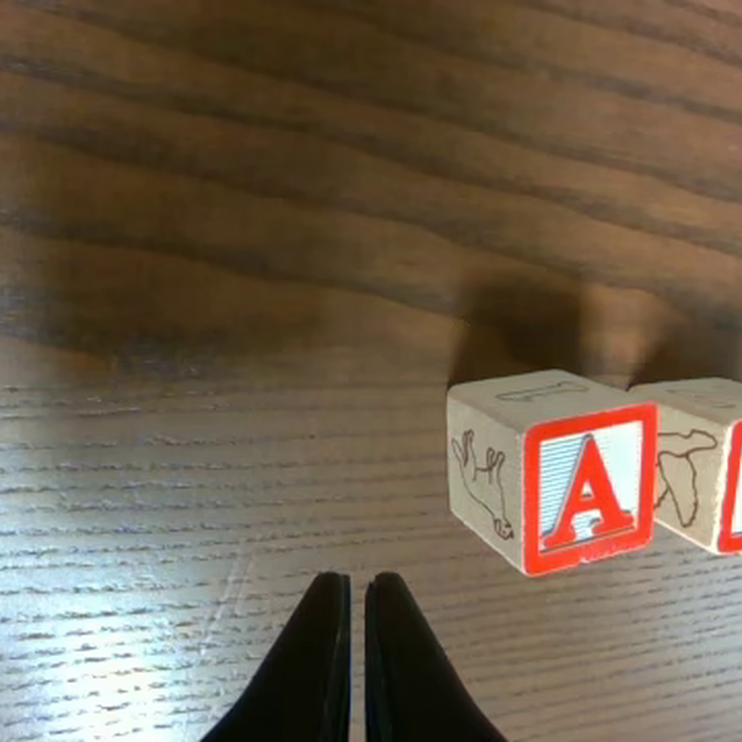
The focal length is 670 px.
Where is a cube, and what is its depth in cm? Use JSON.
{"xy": [551, 433], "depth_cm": 11.8}
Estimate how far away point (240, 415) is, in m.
0.129
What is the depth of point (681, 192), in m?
0.153
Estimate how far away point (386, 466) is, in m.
0.143
